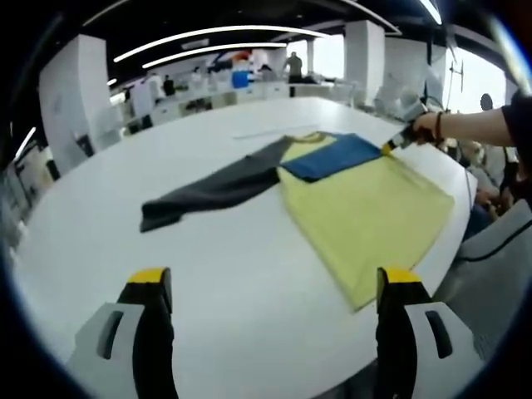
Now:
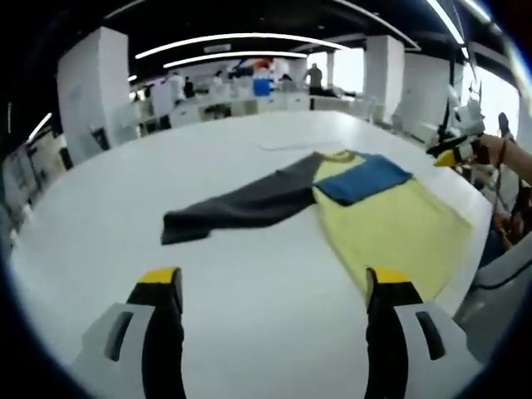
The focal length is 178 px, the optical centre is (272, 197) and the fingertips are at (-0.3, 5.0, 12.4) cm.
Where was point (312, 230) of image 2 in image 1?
[278, 208]
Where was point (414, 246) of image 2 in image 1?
[385, 219]
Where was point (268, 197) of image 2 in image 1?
[235, 180]
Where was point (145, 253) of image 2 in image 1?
[127, 243]
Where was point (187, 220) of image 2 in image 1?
[163, 207]
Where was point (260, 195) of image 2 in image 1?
[228, 179]
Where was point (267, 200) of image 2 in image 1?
[235, 183]
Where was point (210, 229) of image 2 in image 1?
[183, 213]
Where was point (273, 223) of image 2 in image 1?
[239, 202]
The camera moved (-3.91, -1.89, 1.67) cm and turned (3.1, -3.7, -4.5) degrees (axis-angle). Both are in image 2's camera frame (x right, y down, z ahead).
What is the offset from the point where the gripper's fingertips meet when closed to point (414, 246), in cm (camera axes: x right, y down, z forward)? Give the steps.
In image 1: (385, 219)
Lens distortion: too large to triangulate
Estimated depth ~ 21.7 cm
Right of the camera ~ 23.5 cm
Down from the camera ~ 8.1 cm
From the fingertips = (right, down, depth) - fingertips = (23.5, 8.1, 21.7) - (-0.3, 5.0, 12.4) = (23.8, 3.1, 9.3) cm
Is that point where the fingertips would close? no
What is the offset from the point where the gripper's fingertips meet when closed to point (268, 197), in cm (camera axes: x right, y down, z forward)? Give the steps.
In image 1: (235, 180)
Lens distortion: small
With the camera's turn undone = (235, 180) rotated by (-3.1, 3.7, 4.5) degrees = (248, 187)
Parallax in x = 248 - 268 = -20 px
Pixels from centre = 248 - 272 = -24 px
Depth = (focal length * move right - pixels from centre * move ahead) / parallax = (178 * (-3.91) - (-24) * 1.67) / (-20) = (-695.98 - (-40.08)) / (-20) = -655.9 / (-20) = 32.8 cm
Right of the camera ~ -0.9 cm
Down from the camera ~ -0.1 cm
From the fingertips = (right, down, depth) - fingertips = (-0.9, -0.1, 32.8) - (-0.3, 5.0, 12.4) = (-0.6, -5.1, 20.4) cm
Is that point where the fingertips would close? no
